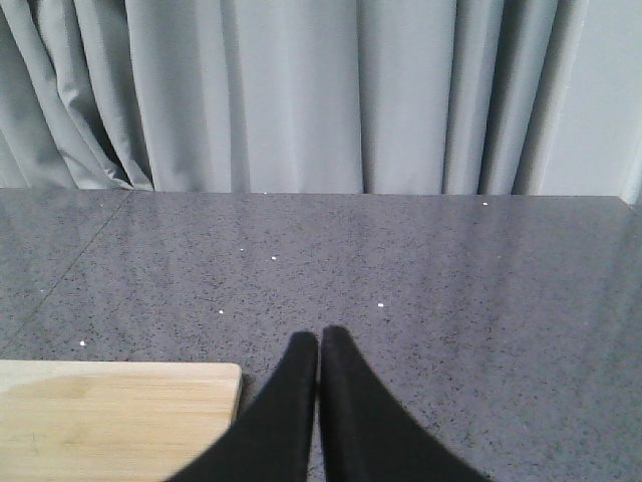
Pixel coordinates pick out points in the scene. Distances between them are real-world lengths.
Going straight from point (491, 86) to point (290, 20) covers 26.3 centimeters.
In the real scene, point (163, 26) and point (135, 203) are separated by 22.6 centimeters, point to point.
Point (163, 26) is at a depth of 59.2 centimeters.
The picture puts point (512, 50) at a depth of 61.0 centimeters.
Point (135, 203) sits 66.0 centimeters from the camera.
